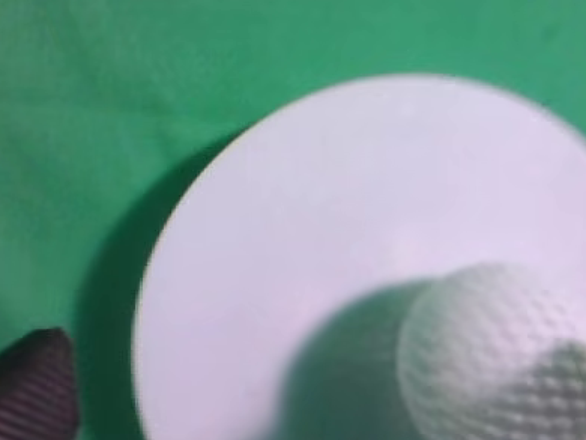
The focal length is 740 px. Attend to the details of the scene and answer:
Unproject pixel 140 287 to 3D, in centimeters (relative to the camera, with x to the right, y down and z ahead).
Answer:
(-3.8, 1.7, 18.9)

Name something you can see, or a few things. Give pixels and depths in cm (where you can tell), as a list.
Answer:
- white dimpled ball (501, 373)
- round white plate (307, 263): 17.2 cm
- green-clothed table (33, 38): 19.1 cm

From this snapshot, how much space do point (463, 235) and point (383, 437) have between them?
0.051 m

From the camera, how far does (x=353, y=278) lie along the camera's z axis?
0.562 feet

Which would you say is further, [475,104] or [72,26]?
[72,26]

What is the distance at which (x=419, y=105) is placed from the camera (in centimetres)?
16.4

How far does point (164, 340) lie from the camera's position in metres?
0.174

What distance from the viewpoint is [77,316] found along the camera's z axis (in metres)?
0.192

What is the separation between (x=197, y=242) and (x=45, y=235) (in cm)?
4.6

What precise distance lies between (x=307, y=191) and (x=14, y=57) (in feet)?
0.279

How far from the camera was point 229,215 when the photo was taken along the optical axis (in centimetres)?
17.0

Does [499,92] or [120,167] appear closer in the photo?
[499,92]

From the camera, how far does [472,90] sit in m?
0.162

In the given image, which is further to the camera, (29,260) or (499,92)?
(29,260)

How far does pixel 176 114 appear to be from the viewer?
18.5 centimetres

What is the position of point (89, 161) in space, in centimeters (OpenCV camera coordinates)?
(-5.1, -1.5, 19.0)

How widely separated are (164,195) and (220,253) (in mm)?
25

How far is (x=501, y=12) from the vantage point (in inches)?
6.69
